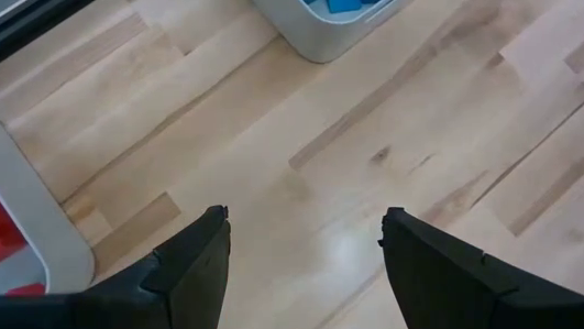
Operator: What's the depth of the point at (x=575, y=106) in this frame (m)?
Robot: Close to 0.339 meters.
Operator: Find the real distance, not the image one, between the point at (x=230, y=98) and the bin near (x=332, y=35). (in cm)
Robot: The distance is about 10.5 centimeters.
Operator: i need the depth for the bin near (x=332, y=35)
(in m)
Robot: 0.262 meters.
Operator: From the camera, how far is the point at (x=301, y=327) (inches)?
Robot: It's about 11.3 inches away.
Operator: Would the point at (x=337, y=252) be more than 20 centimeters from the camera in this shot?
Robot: yes
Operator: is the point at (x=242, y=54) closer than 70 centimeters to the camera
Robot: yes
